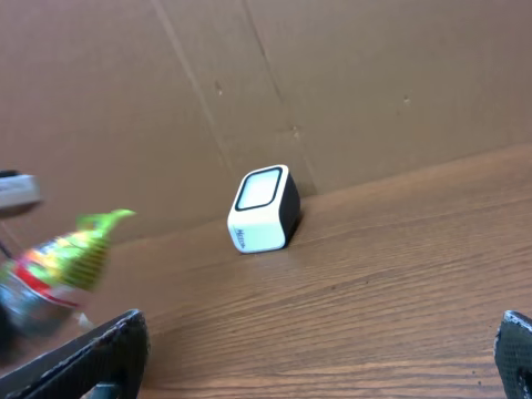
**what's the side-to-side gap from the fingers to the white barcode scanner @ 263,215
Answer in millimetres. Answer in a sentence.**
The lateral shift required before the jaws line up with the white barcode scanner @ 263,215 is 84 mm left.

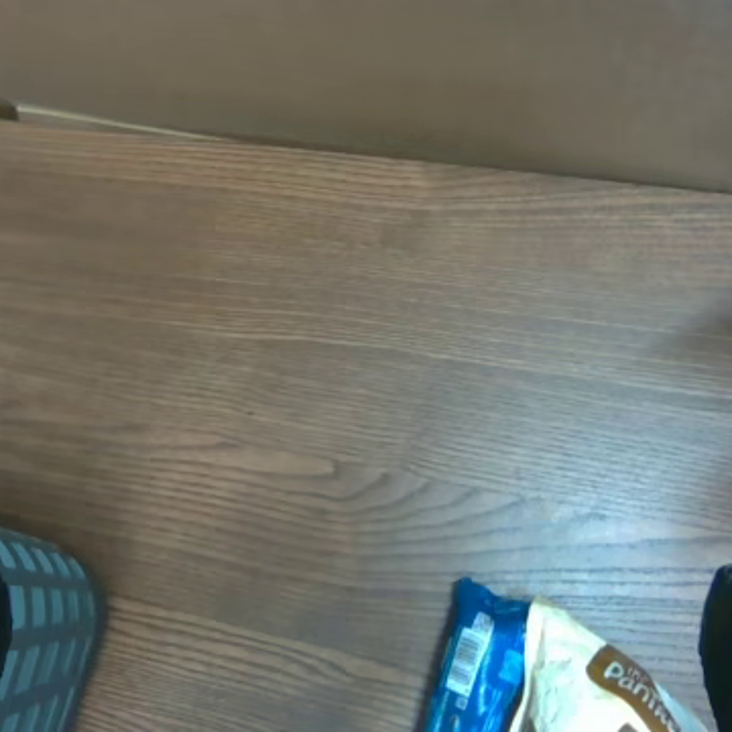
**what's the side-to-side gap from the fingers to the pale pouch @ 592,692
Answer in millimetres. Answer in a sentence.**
The lateral shift required before the jaws line up with the pale pouch @ 592,692 is 144 mm right.

